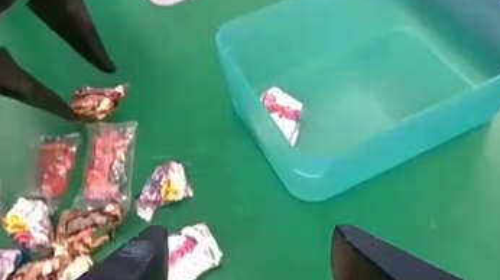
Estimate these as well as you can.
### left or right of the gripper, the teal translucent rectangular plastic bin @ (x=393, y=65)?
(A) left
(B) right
B

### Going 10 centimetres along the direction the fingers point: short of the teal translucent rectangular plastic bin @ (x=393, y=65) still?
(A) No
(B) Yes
B

